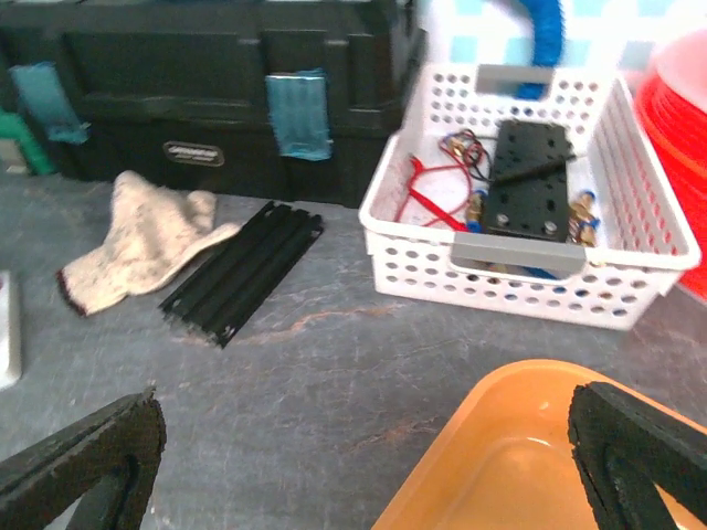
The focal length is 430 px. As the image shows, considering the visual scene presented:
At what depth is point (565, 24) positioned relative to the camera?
445 mm

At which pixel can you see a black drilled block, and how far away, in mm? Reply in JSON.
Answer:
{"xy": [529, 182], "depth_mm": 387}

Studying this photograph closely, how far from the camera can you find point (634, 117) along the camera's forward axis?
37.0cm

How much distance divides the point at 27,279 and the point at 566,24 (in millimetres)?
582

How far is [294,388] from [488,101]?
0.38 meters

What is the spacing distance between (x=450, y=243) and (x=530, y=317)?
0.345 ft

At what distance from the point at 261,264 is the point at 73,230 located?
0.724 ft

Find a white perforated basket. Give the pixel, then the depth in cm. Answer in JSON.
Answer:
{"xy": [530, 277], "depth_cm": 28.9}

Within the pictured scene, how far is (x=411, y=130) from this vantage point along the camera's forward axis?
42.4cm

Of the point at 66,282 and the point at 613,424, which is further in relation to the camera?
the point at 66,282

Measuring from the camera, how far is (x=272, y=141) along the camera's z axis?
1.239 feet

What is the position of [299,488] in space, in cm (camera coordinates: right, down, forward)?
(-2.9, 13.1, 24.7)

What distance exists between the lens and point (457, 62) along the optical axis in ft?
1.61

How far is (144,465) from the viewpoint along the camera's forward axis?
90 mm

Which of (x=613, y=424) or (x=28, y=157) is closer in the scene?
(x=613, y=424)

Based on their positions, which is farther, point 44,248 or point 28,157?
point 28,157

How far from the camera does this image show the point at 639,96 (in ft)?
1.23

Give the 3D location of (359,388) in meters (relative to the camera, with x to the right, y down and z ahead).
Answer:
(0.006, 0.084, 0.290)

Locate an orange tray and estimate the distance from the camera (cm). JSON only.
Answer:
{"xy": [519, 465], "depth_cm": 24.6}

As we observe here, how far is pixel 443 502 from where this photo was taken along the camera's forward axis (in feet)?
0.75
